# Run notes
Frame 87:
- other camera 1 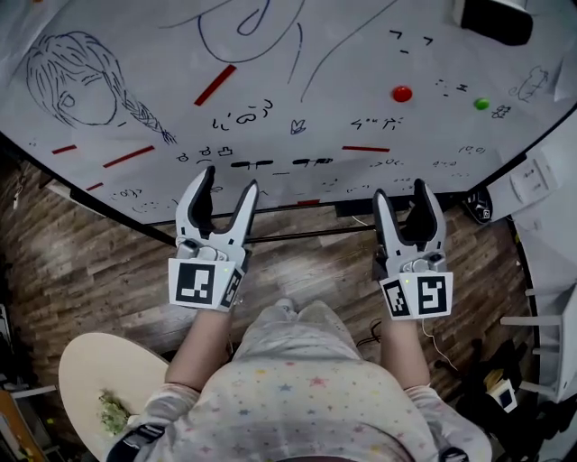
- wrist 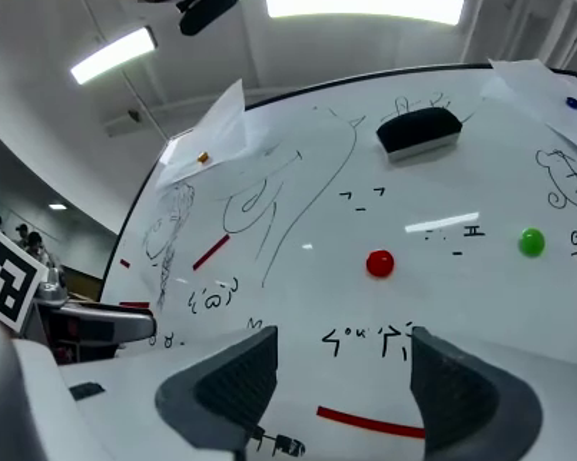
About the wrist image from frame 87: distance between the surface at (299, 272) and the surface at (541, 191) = 32 centimeters
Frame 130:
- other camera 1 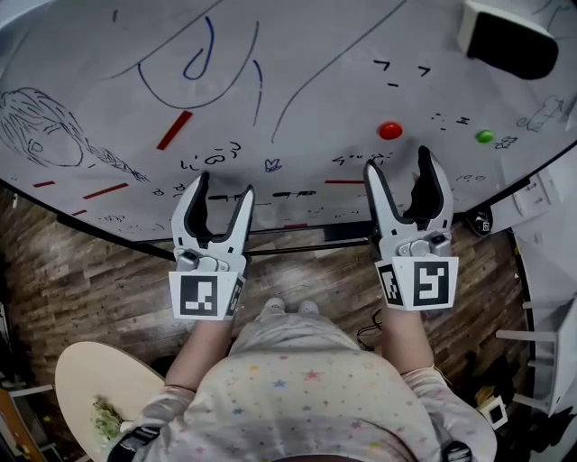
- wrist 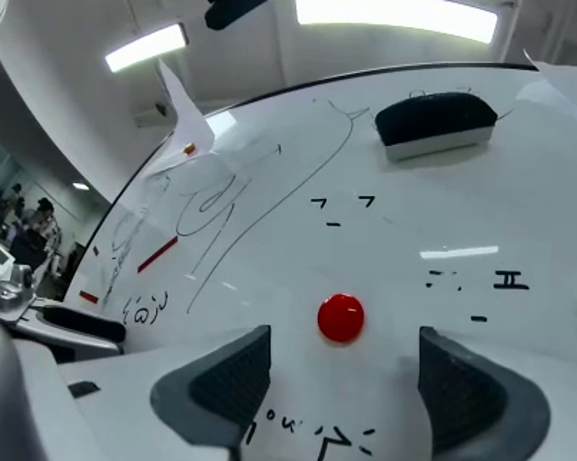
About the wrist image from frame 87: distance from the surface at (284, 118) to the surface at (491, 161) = 40 centimeters
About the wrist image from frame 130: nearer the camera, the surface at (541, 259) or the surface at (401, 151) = the surface at (541, 259)
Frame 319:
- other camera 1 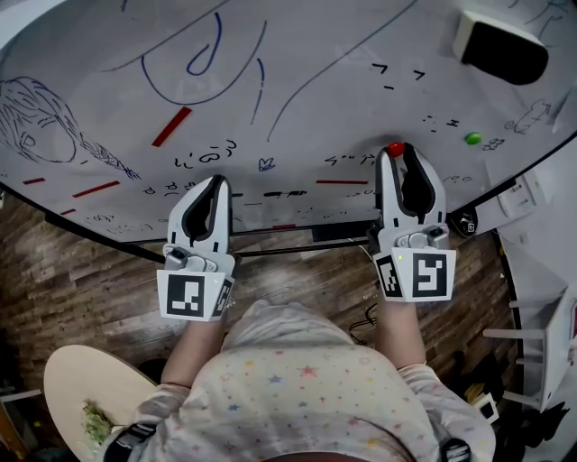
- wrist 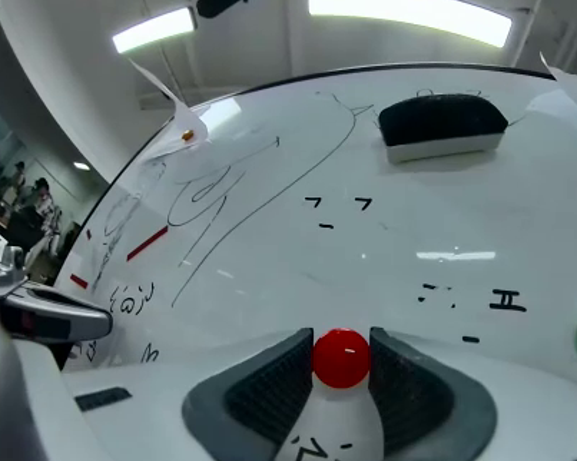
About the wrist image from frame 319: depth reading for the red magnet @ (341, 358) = 10 centimeters
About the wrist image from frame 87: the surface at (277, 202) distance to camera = 33 centimeters
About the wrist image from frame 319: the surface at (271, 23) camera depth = 174 centimeters
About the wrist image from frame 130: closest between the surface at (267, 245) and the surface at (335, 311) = the surface at (335, 311)
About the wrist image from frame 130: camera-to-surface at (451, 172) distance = 15 centimeters
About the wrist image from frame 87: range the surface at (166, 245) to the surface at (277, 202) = 25 centimeters
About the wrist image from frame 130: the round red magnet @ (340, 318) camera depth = 13 centimeters
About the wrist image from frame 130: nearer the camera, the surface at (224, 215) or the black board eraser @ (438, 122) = the black board eraser @ (438, 122)
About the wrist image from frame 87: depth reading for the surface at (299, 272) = 26 centimeters
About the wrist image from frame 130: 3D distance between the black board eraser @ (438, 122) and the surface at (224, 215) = 24 centimeters
